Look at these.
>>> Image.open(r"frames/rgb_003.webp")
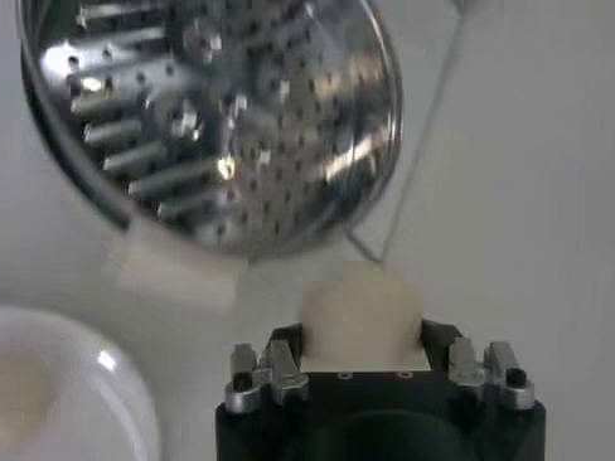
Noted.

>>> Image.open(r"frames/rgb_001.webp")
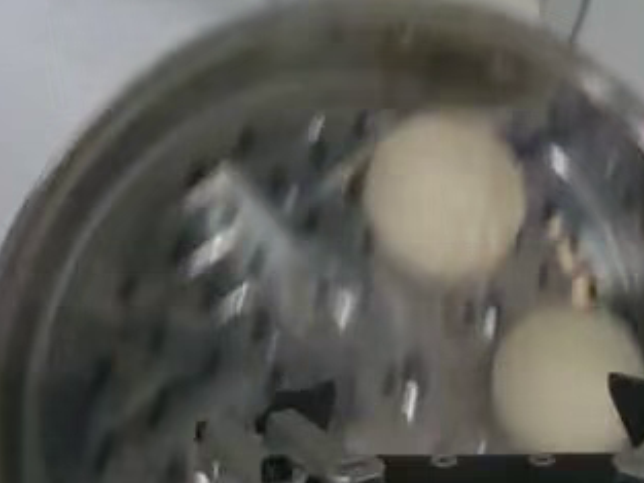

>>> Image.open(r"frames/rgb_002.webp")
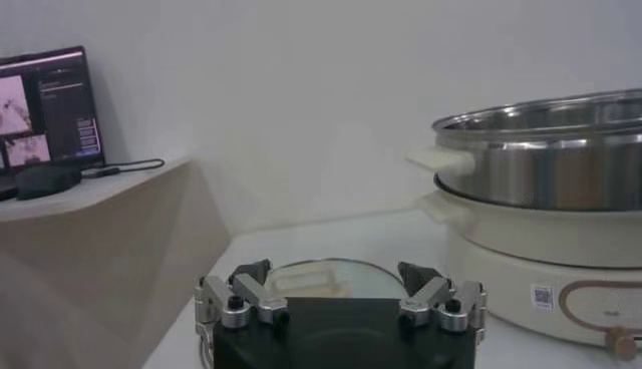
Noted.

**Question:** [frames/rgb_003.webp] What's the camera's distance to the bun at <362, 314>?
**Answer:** 0.226 m

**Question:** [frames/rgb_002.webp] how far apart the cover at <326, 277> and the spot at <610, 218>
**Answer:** 0.294 m

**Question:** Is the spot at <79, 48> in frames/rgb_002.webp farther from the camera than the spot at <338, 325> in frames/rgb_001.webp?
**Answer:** Yes

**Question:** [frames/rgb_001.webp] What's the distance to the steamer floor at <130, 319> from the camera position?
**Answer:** 0.288 m

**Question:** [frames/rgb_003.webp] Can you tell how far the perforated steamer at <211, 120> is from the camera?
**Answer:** 0.377 m

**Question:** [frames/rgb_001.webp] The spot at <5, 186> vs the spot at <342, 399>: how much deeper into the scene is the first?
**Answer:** 0.136 m

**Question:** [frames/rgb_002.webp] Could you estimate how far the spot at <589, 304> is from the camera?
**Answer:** 0.304 m

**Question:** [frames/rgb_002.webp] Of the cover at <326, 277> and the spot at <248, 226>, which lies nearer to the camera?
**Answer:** The cover at <326, 277>

